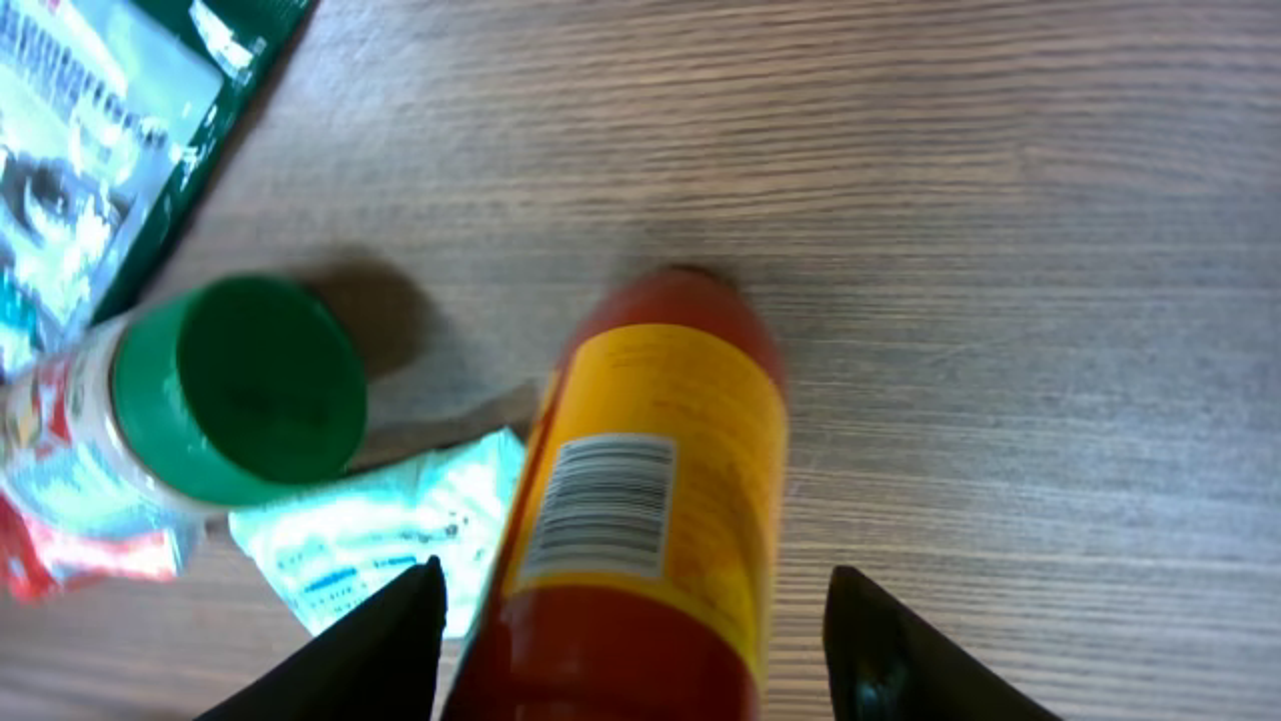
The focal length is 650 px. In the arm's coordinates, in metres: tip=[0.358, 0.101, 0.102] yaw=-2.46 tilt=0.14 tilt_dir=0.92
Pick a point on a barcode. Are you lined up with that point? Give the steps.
Barcode: at (607, 499)
Going straight down, the gripper lands at: (633, 596)
Gap right in the image ≈ -0.006 m
Gap up in the image ≈ 0.006 m
Image right, in the arm's axes = (cos(yaw), sin(yaw)) = (cos(-2.46), sin(-2.46)) = (-0.777, -0.630)
Image up, in the arm's axes = (-sin(yaw), cos(yaw)) = (0.630, -0.777)
Move = gap right × image right + gap up × image up = -0.006 × (-0.777, -0.630) + 0.006 × (0.630, -0.777) = (0.008, -0.001) m
New position = tip + move = (0.358, 0.101) + (0.008, -0.001) = (0.366, 0.100) m
Distance to move = √(0.008² + (-0.001)²) = 0.008 m
Lined up (within 0.02 m)? 0.008 < 0.02, so yes
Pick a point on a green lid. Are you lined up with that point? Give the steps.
Green lid: at (237, 377)
Going straight down, the gripper lands at: (633, 596)
Gap right in the image ≈ -0.116 m
Gap up in the image ≈ -0.009 m (as if seen from straight overhead; perspective puts the point's pixel above the landing spot)
Image right, in the arm's axes = (cos(yaw), sin(yaw)) = (cos(-2.46), sin(-2.46)) = (-0.777, -0.630)
Image up, in the arm's axes = (-sin(yaw), cos(yaw)) = (0.630, -0.777)
Move = gap right × image right + gap up × image up = -0.116 × (-0.777, -0.630) + (-0.009) × (0.630, -0.777) = (0.084, 0.080) m
New position = tip + move = (0.358, 0.101) + (0.084, 0.080) = (0.442, 0.181) m
Distance to move = √(0.084² + 0.080²) = 0.116 m
Lined up (within 0.02 m)? 0.116 ≥ 0.02, so no
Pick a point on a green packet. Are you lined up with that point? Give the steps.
Green packet: at (131, 77)
Going straight down, the gripper lands at: (633, 596)
Gap right in the image ≈ -0.154 m
Gap up in the image ≈ 0.064 m
Image right, in the arm's axes = (cos(yaw), sin(yaw)) = (cos(-2.46), sin(-2.46)) = (-0.777, -0.630)
Image up, in the arm's axes = (-sin(yaw), cos(yaw)) = (0.630, -0.777)
Move = gap right × image right + gap up × image up = -0.154 × (-0.777, -0.630) + 0.064 × (0.630, -0.777) = (0.160, 0.047) m
New position = tip + move = (0.358, 0.101) + (0.160, 0.047) = (0.518, 0.148) m
Distance to move = √(0.160² + 0.047²) = 0.167 m
Lined up (within 0.02 m)? 0.167 ≥ 0.02, so no
